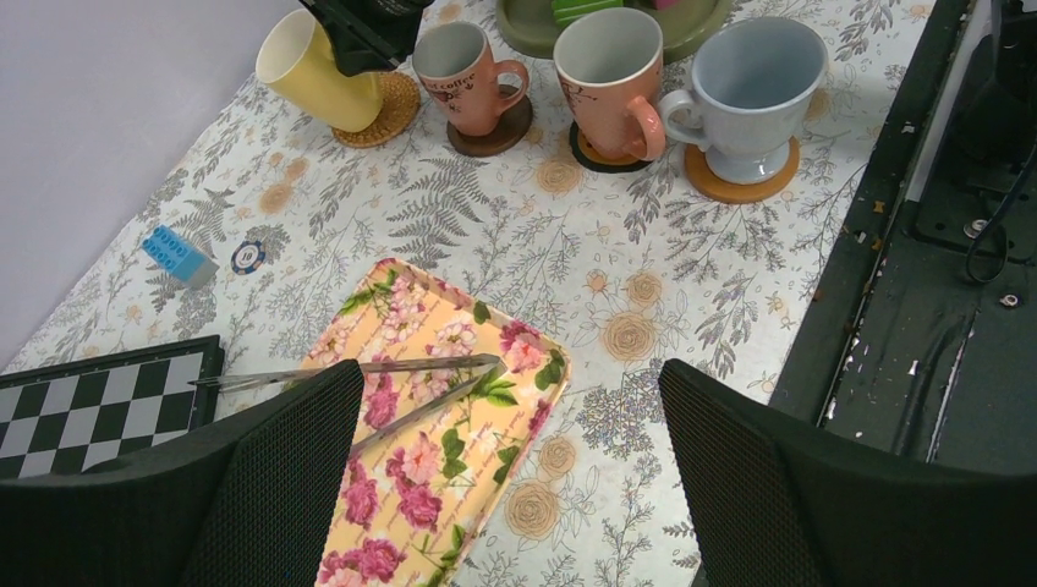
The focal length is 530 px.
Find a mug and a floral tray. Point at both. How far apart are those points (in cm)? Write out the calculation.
Mug: at (761, 61), depth ≈ 38.2 cm
Floral tray: at (426, 479), depth ≈ 39.7 cm
Offset in the image plane ≈ 39.8 cm
Depth offset = 39.7 - 38.2 = 1.5 cm
Total distance = sqrt(offset in the image plane^2 + depth offset^2) = sqrt(39.8^2 + 1.5^2) = 39.8 cm
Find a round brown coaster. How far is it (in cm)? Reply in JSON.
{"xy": [401, 97], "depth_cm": 57.8}
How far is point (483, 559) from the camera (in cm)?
36.9
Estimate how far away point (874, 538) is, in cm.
6.1
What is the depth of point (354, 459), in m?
0.418
